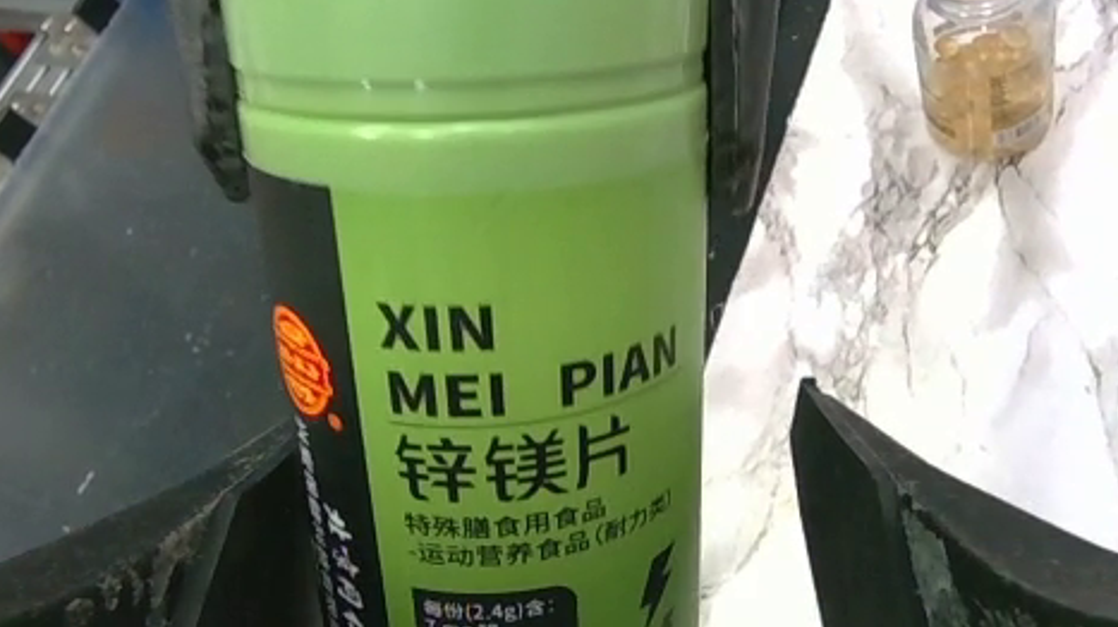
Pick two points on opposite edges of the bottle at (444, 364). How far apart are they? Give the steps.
Actual span ~ 4.3 cm
Edges: (281, 369), (700, 358)
Apparent span = sqrt((700 - 281)**2 + (369 - 358)**2) = 419 px
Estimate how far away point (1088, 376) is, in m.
0.337
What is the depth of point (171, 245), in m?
0.554
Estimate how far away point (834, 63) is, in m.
0.443
